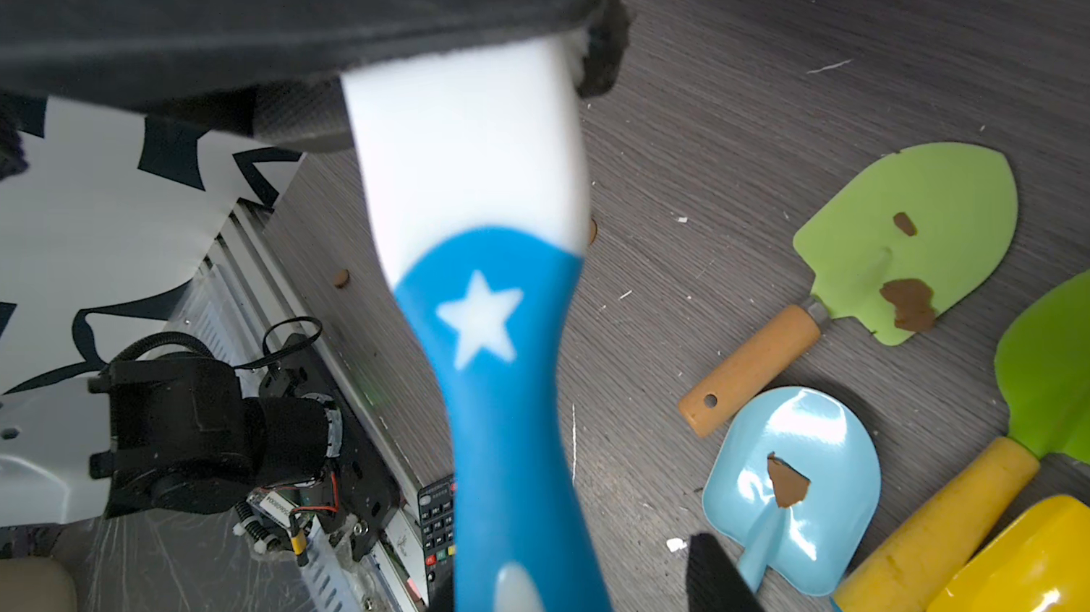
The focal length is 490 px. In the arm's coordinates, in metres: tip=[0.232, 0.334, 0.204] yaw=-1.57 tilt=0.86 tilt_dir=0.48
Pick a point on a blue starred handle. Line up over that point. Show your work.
Blue starred handle: pixel (487, 321)
Going straight down, the gripper lands at: (770, 478)
Gap right in the image: about 0.003 m
Gap up in the image: about 0.036 m
Image right, in the arm's axes = (cos(yaw), sin(yaw)) = (cos(-1.57), sin(-1.57)) = (0.001, -1.000)
Image up, in the arm's axes = (-sin(yaw), cos(yaw)) = (1.000, 0.001)
Move = gap right * image right + gap up * image up = 0.003 * (0.001, -1.000) + 0.036 * (1.000, 0.001) = (0.036, -0.003) m
New position = tip + move = (0.232, 0.334) + (0.036, -0.003) = (0.268, 0.331) m
Length of the move = sqrt(0.036^2 + (-0.003)^2) = 0.036 m
Lined up already (within 0.02 m)? 0.036 >= 0.02, so no
